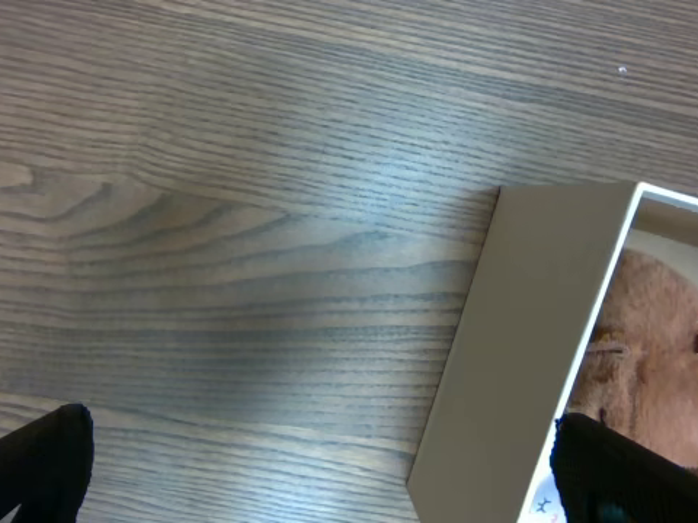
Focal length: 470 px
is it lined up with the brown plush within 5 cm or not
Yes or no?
no
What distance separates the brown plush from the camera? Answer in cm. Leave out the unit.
16.9
